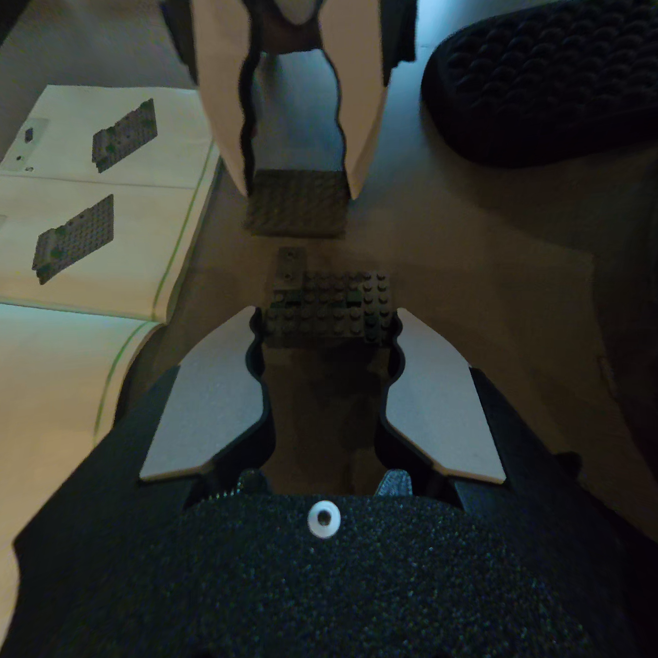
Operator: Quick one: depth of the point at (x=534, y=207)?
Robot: 18.2 centimeters
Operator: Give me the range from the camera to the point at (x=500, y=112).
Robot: 18.0 centimeters
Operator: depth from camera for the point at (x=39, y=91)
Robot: 24.3 centimeters
